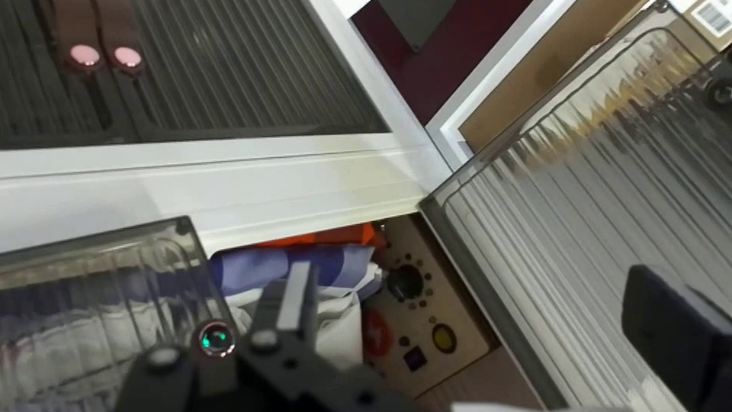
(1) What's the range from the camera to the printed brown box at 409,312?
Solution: I'd say 17.2 in.
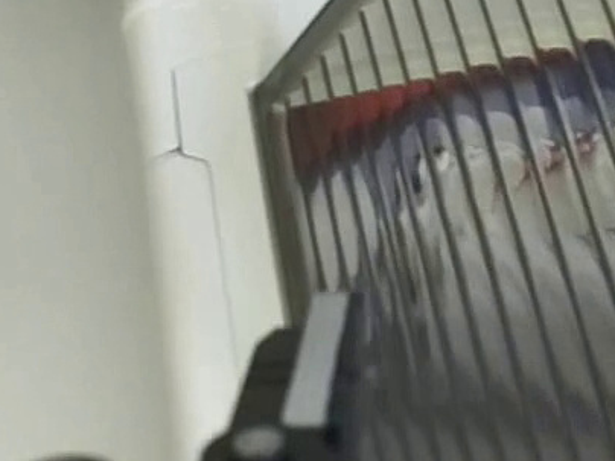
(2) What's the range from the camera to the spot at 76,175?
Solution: I'd say 29.0 in.
